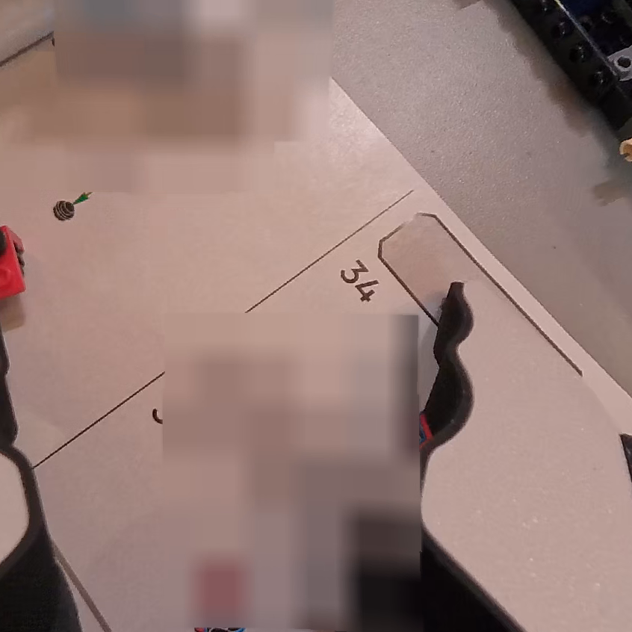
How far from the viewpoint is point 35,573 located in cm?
6.6

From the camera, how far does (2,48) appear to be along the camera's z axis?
14.5 centimetres

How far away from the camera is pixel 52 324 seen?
13.4 centimetres

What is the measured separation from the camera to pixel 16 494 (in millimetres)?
71

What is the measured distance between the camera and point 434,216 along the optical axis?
0.507 feet

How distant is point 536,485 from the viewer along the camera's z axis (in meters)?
0.082
